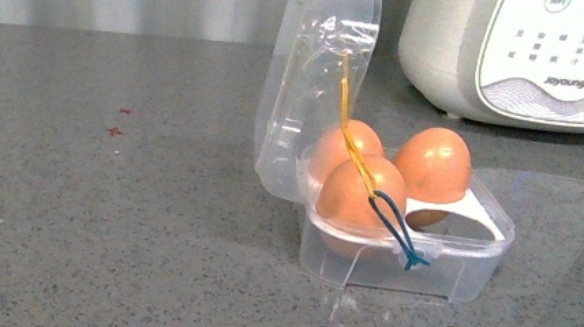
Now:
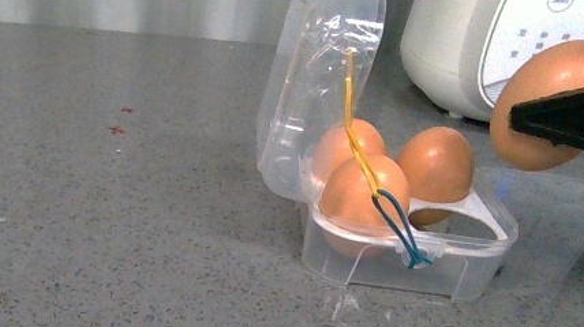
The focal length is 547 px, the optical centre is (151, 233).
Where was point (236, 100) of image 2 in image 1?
[234, 101]
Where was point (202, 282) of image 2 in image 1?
[200, 283]
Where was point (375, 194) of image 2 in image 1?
[372, 195]
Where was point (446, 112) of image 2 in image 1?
[445, 113]
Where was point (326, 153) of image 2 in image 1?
[323, 154]
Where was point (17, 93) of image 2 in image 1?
[15, 94]
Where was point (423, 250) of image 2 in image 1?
[420, 250]
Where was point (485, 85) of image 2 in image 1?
[482, 85]
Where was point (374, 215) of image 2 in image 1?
[371, 216]
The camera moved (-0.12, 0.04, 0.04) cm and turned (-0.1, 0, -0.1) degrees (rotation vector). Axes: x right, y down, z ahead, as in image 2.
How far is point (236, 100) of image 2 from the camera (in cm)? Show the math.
Match in image 1: (234, 101)
Lens distortion: small
Corrected for the turn = (234, 101) rotated by (0.1, 0, 0.1) degrees = (234, 100)
Disparity in x = 234 - 236 = -2 px, too small to triangulate
Depth ≈ 52.3 cm
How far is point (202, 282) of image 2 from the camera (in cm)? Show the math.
Match in image 1: (200, 283)
Lens distortion: small
Corrected for the turn = (200, 283) rotated by (0.1, 0, 0.1) degrees = (200, 282)
Disparity in x = 200 - 202 = -2 px, too small to triangulate
Depth ≈ 27.7 cm
